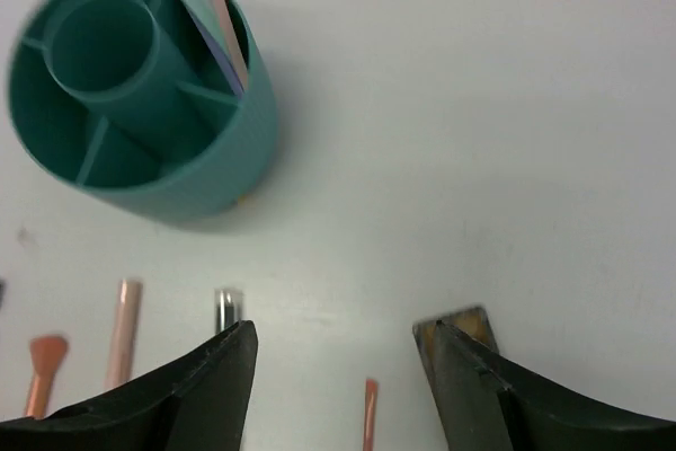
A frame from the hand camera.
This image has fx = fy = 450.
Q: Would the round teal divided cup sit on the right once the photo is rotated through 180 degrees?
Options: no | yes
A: yes
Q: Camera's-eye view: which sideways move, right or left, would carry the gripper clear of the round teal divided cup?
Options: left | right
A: right
